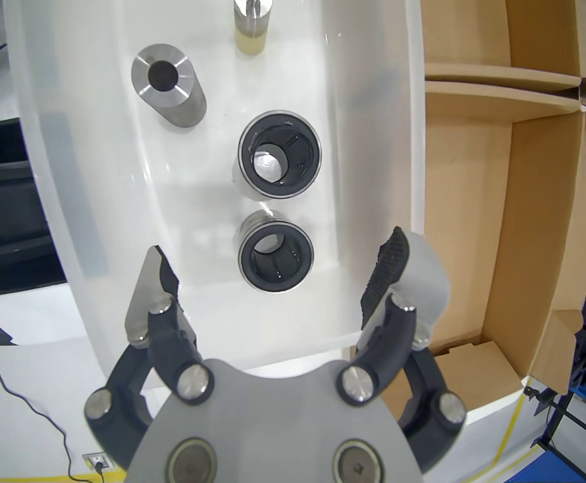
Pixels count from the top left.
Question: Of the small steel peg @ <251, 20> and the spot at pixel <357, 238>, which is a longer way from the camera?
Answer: The spot at pixel <357, 238>

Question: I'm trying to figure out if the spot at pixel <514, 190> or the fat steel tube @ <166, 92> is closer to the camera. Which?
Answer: The fat steel tube @ <166, 92>

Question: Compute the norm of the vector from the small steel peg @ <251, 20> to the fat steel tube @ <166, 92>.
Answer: 0.073m

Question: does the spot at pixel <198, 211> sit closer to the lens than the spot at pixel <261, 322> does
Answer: Yep

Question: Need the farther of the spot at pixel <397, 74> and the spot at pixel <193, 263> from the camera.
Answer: The spot at pixel <193, 263>

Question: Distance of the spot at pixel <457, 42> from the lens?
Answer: 0.200m

